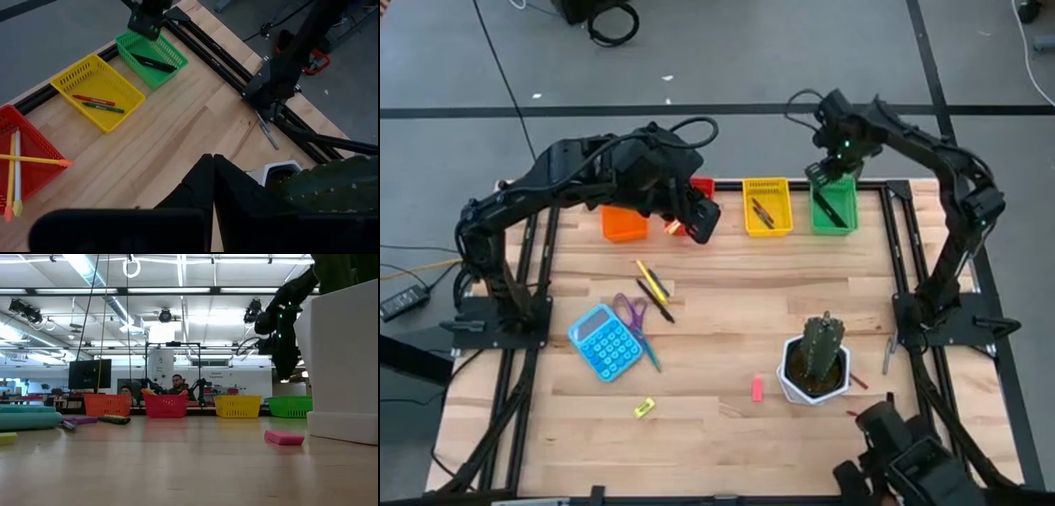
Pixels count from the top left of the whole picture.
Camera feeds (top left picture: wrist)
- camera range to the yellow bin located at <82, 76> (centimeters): 49.2
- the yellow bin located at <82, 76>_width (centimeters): 15.1
